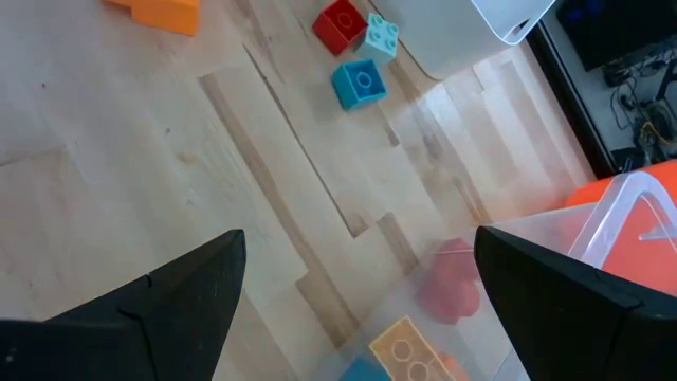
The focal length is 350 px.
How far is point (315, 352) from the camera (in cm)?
23.4
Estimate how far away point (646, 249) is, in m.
0.207
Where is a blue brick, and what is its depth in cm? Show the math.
Pixel: (355, 78)
Endpoints: (349, 62), (367, 104)
Apparent span = √((367 - 349)² + (104 - 62)²) = 46 px
Actual span ≈ 3.5 cm
Depth = focal length × actual span / apparent span = 350 × 3.5 / 46 = 26.6 cm
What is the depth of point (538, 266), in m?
0.079
